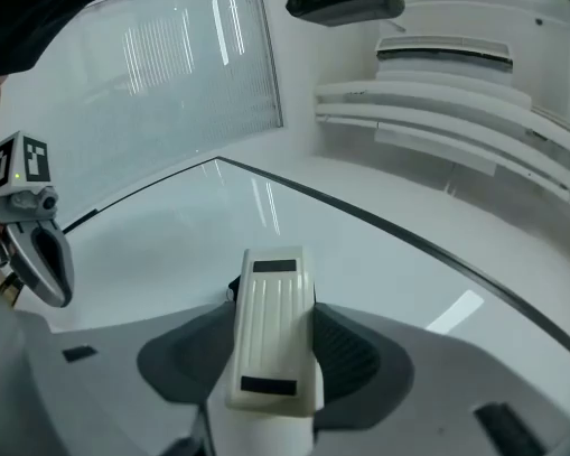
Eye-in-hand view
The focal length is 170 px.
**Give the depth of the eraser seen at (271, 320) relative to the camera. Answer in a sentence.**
The camera sees the eraser seen at (271, 320) at a depth of 103 millimeters.

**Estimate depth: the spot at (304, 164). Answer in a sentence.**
From the lens, the spot at (304, 164) is about 1398 millimeters away.

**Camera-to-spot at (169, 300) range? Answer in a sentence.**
The spot at (169, 300) lies at roughly 168 millimeters from the camera.

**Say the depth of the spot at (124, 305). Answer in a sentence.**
The distance between the lens and the spot at (124, 305) is 159 millimeters.

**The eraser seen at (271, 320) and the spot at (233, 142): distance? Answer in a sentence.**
Taking depth into account, the eraser seen at (271, 320) and the spot at (233, 142) are 1223 millimeters apart.

